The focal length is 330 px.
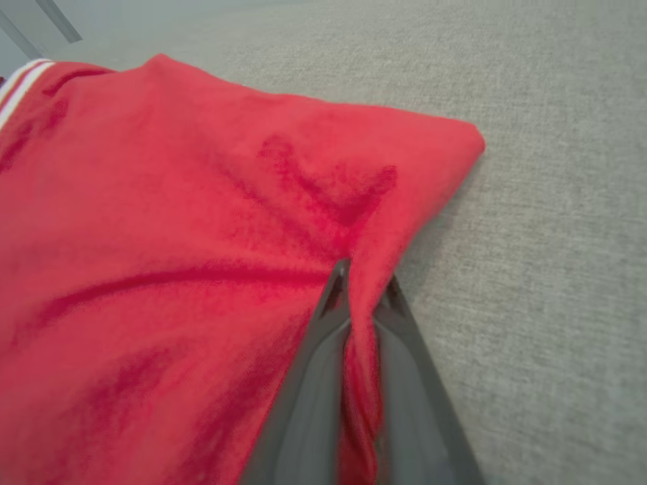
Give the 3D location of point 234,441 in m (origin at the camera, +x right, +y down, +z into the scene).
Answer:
(-0.022, 0.050, 0.084)

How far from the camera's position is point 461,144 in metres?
0.111

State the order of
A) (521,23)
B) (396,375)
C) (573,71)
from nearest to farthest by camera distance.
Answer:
(396,375)
(573,71)
(521,23)

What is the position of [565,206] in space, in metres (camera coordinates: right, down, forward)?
(0.075, -0.011, 0.096)

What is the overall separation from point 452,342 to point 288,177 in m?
0.077

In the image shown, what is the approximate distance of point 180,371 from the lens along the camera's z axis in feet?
0.313

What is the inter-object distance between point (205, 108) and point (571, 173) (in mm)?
149

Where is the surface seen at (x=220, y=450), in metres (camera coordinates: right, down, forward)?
(-0.026, 0.052, 0.084)

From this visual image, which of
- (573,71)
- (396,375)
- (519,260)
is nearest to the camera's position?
(396,375)

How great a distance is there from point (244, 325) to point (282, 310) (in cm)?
1.2

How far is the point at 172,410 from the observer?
90 mm

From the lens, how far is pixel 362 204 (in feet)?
0.349

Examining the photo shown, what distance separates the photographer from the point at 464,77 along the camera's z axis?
0.146 m

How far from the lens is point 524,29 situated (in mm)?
160

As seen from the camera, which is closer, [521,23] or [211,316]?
[211,316]

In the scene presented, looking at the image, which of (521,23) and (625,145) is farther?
(521,23)

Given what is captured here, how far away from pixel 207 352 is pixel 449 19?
217mm

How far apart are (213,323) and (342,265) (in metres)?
0.043

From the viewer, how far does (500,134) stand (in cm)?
12.0

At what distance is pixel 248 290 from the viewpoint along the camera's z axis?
108 millimetres

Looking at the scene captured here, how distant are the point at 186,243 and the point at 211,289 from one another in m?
0.021

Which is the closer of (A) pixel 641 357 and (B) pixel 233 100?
(A) pixel 641 357

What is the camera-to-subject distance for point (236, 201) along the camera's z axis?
0.126m
